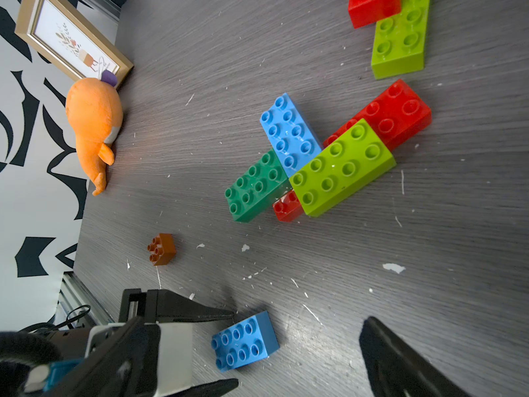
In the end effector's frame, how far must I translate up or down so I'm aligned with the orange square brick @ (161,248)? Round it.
11 centimeters down
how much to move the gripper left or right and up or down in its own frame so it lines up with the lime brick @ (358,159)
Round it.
6 centimeters right and 5 centimeters up
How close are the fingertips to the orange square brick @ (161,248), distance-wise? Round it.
25 centimeters
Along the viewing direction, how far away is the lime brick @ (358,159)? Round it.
15 centimeters
